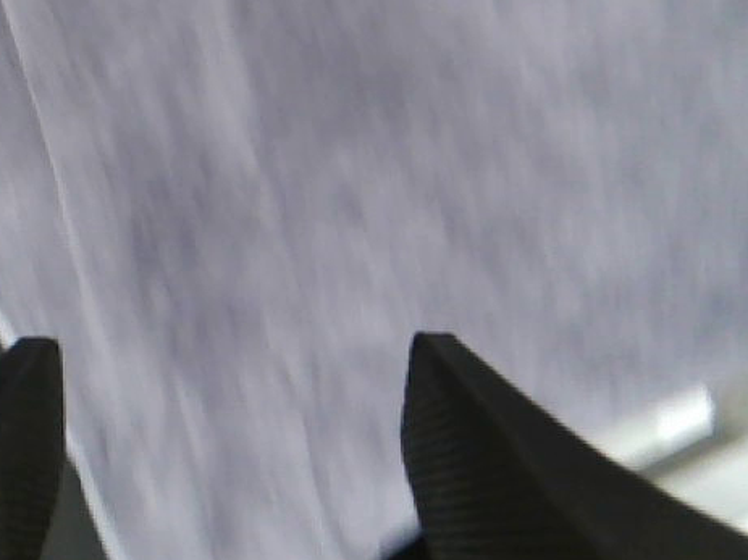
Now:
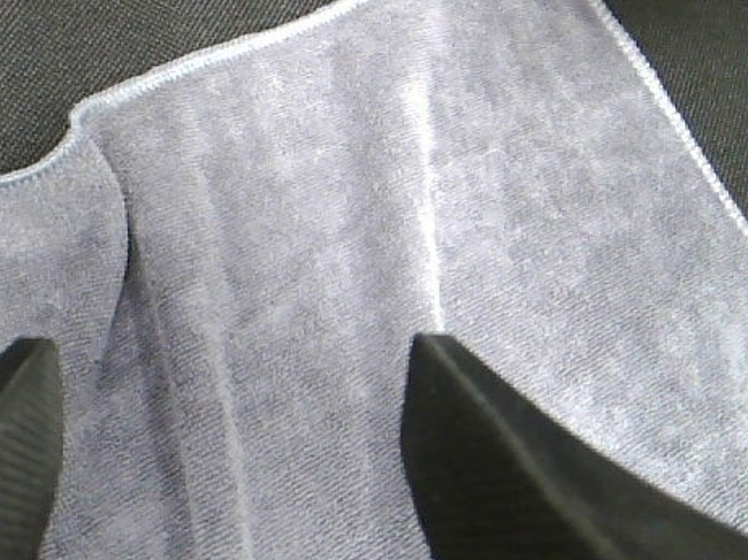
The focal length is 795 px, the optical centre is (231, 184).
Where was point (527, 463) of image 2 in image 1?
on the gripper
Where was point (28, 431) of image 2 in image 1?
on the gripper
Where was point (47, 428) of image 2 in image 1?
on the gripper
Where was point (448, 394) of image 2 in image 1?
on the gripper
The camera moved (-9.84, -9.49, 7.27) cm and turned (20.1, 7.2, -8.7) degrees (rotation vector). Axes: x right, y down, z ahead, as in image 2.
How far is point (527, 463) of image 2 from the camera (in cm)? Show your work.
Same point in image 1: it moves with the camera, so can't triangulate
Estimated depth ≈ 8.2 cm
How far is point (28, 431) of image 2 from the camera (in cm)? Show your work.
Same point in image 1: it moves with the camera, so can't triangulate
Estimated depth ≈ 10.1 cm
